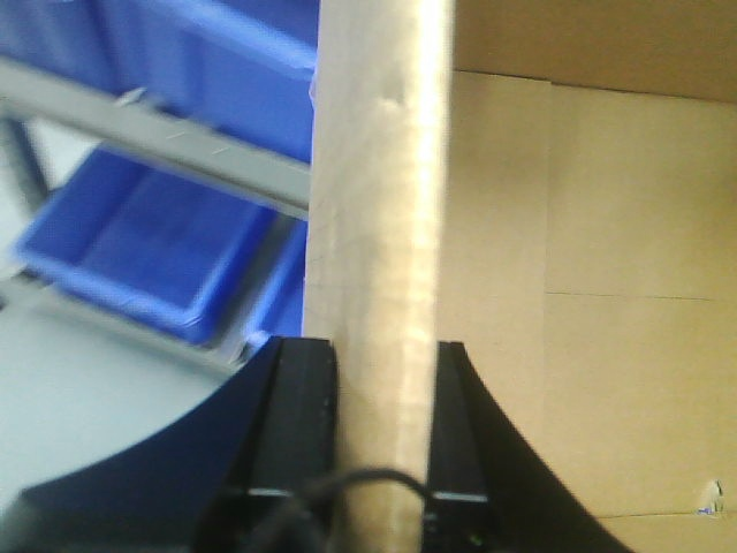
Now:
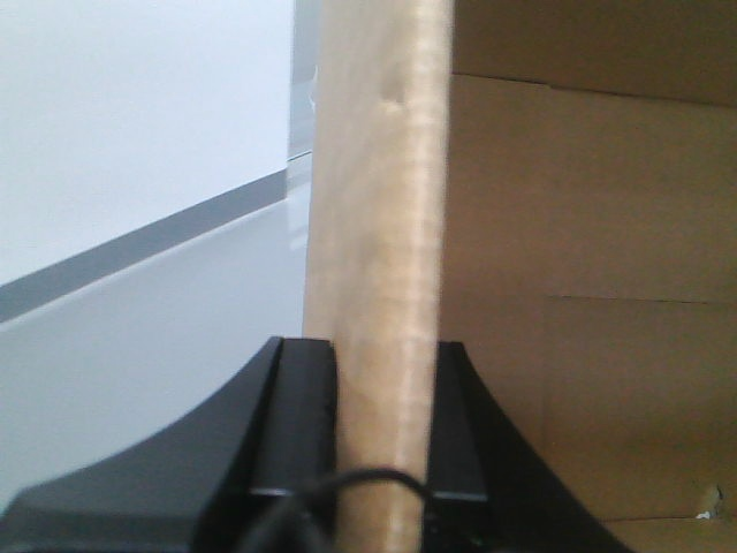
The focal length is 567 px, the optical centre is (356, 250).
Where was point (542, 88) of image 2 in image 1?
[542, 84]
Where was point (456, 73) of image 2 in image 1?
[456, 70]
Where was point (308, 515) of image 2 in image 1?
on the gripper
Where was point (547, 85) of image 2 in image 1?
[547, 82]
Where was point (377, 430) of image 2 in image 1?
moved
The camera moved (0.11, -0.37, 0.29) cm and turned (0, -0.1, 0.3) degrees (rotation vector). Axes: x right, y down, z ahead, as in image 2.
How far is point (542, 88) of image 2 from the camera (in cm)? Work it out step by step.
Match in image 1: (542, 84)
Lens distortion: small
With the camera's turn undone = (542, 84) rotated by (0, 0.1, -0.3) degrees = (542, 83)
Parallax in y = 83 - 88 = -5 px, too small to triangulate
Depth ≈ 33.7 cm
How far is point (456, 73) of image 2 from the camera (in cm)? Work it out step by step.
Match in image 1: (456, 70)
Lens distortion: small
With the camera's turn undone = (456, 70) rotated by (0, 0.1, -0.3) degrees = (456, 69)
Parallax in y = 69 - 73 = -4 px, too small to triangulate
Depth ≈ 32.5 cm
